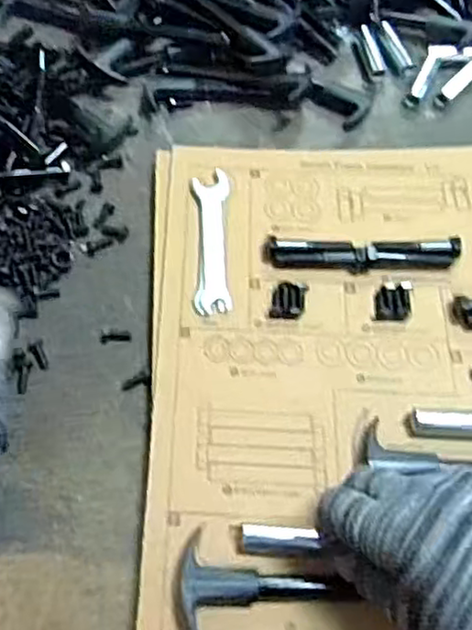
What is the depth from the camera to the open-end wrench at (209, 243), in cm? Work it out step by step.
Opposite edges: (214, 171), (216, 316)
Actual size across the line of sight ≈ 10.3 cm
Size in pixels = √((216 - 214)² + (316 - 171)²) = 145 px
Focal length ≈ 670 px
Distance = focal length · actual size / size in pixels = 670 · 10.3 / 145 = 47.6 cm
